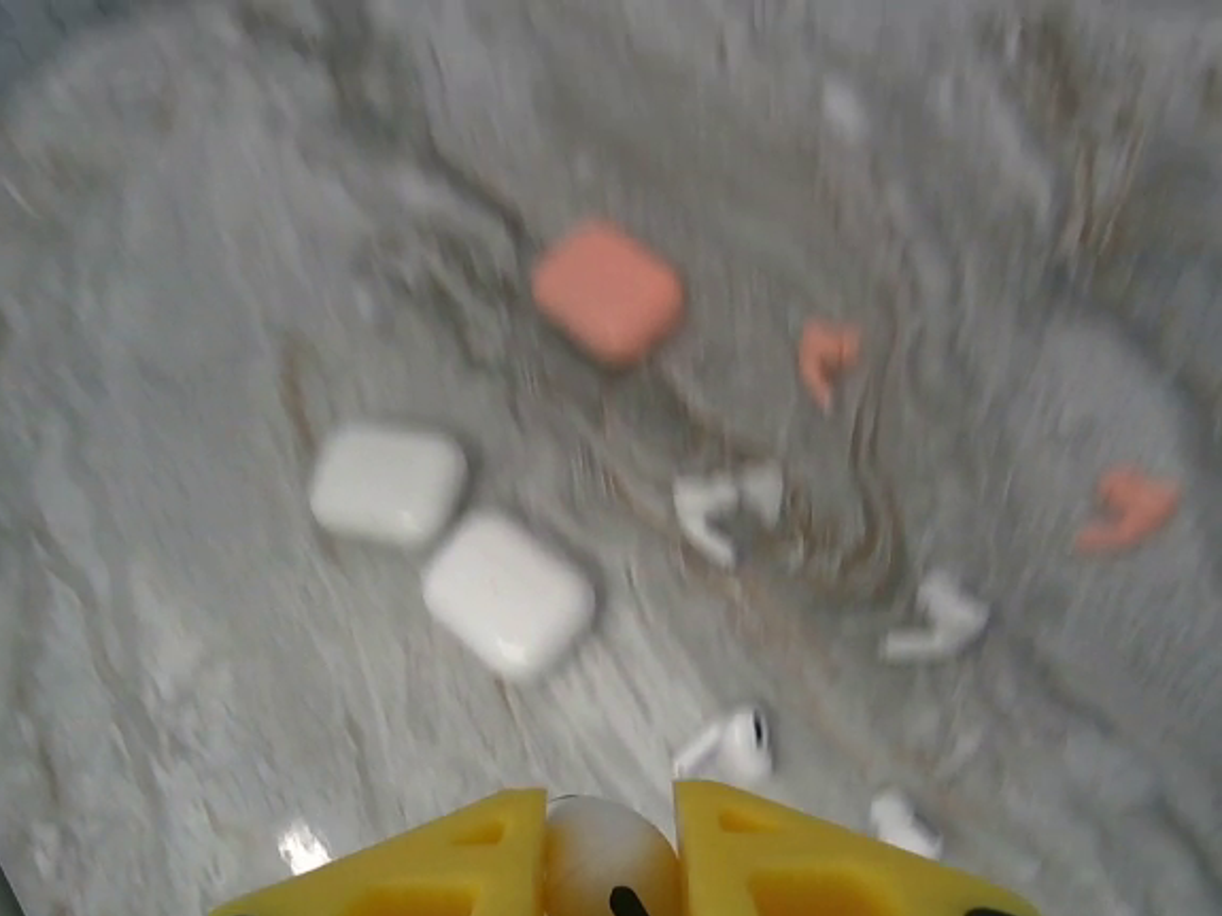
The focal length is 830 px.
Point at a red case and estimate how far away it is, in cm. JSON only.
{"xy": [604, 290], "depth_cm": 31.9}
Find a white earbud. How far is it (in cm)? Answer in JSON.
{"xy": [611, 872], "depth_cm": 8.3}
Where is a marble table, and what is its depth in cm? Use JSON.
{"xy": [177, 256], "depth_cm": 41.6}
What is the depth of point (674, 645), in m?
0.28
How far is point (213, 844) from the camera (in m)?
0.29
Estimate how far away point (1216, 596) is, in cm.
24.6
